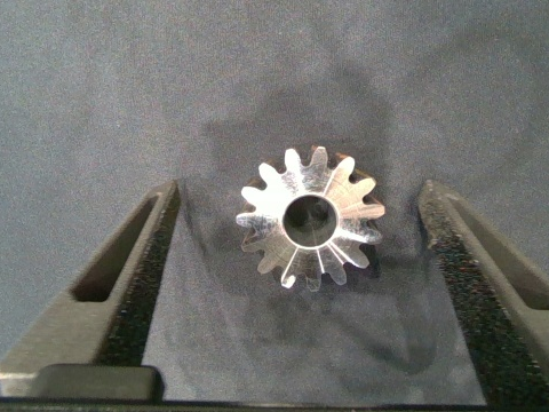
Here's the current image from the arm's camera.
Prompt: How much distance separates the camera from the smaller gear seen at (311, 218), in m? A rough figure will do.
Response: 0.11 meters.

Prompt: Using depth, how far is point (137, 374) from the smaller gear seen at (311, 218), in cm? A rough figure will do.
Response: 7 centimeters.

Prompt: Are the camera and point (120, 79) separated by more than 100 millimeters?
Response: Yes.

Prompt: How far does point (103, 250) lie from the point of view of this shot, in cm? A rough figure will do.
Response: 9 centimeters.

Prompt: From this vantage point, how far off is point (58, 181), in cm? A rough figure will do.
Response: 13 centimeters.

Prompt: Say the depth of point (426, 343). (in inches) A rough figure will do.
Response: 5 inches.

